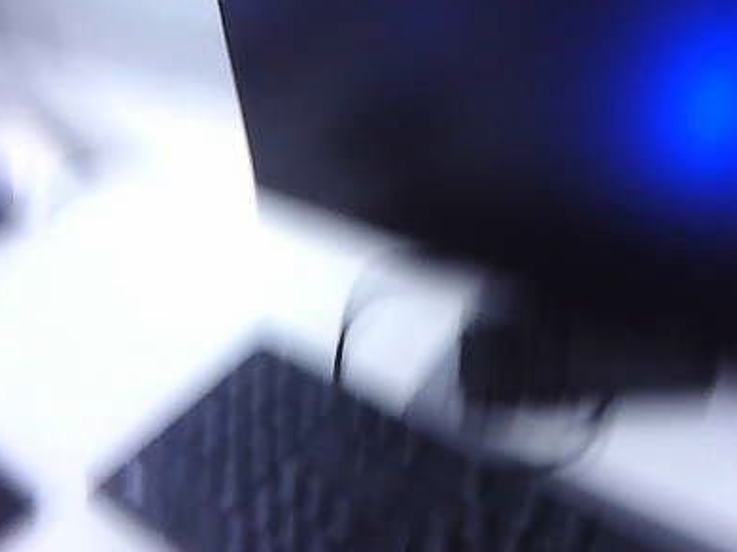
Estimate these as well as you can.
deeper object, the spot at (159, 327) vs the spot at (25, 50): The spot at (25, 50).
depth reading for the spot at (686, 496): 462 millimeters.
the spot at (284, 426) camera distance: 499 millimeters.
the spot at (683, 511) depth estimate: 455 millimeters.
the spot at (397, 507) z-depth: 451 millimeters.
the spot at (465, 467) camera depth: 465 millimeters.
